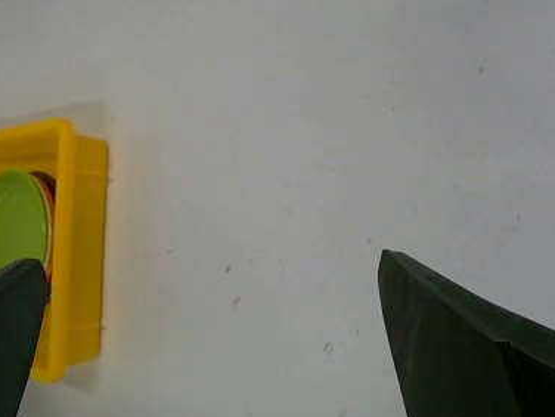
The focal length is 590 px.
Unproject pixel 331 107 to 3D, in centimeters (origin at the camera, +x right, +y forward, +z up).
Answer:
(3.8, 42.4, 7.3)

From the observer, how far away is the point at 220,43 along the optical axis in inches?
19.32

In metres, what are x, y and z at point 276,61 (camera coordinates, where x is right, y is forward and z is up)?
(-0.001, 0.455, 0.115)

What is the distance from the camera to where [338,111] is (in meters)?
0.420

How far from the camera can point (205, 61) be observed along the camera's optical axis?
50.1 cm

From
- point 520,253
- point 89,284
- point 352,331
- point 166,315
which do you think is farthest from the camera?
point 89,284

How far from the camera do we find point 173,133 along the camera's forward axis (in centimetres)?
51.9

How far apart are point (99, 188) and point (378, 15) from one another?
310mm

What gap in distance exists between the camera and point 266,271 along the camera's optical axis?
17.77 inches

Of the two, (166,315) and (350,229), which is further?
(166,315)

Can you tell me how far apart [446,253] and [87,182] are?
338 mm

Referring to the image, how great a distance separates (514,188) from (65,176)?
370 millimetres

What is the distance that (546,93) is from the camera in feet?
1.120

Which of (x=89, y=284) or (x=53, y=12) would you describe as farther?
(x=53, y=12)

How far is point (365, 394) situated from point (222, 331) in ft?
0.429

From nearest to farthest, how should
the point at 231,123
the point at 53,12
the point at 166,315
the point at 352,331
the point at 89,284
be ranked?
the point at 352,331 < the point at 231,123 < the point at 166,315 < the point at 89,284 < the point at 53,12

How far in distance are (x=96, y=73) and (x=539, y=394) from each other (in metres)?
0.584

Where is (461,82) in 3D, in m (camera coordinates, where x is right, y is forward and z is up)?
(0.114, 0.370, 0.079)

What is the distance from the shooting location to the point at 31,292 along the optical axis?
136 millimetres

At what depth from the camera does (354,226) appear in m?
0.409

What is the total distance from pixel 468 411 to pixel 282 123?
0.366m

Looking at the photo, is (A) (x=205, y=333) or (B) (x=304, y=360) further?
(A) (x=205, y=333)

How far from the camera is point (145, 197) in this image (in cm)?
53.8
